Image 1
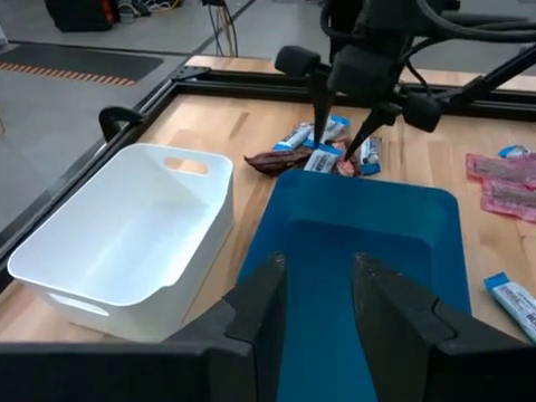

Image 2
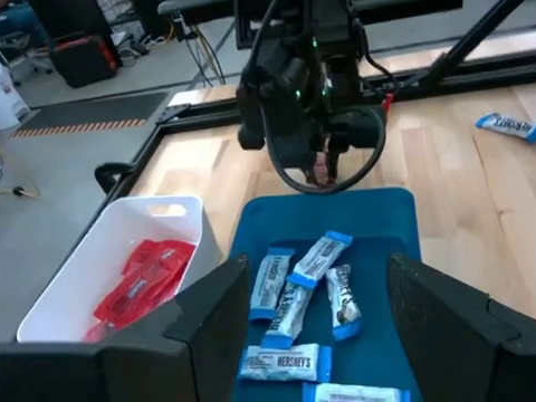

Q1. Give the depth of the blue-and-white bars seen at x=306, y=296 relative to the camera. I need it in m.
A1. approximately 0.37 m

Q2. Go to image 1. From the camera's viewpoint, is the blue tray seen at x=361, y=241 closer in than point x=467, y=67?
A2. yes

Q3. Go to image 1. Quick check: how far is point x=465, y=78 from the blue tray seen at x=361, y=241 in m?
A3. approximately 0.47 m

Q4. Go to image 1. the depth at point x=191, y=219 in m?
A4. approximately 0.44 m

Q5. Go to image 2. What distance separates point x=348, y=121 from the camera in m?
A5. approximately 0.42 m

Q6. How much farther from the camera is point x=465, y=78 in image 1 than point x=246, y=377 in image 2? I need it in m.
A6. 0.34 m

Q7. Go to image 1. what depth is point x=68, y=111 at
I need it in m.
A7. approximately 2.50 m

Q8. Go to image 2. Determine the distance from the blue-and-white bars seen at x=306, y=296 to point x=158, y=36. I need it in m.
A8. approximately 4.71 m

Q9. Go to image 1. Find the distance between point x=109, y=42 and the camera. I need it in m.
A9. approximately 3.46 m

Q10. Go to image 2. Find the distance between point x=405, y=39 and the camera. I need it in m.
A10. approximately 2.65 m

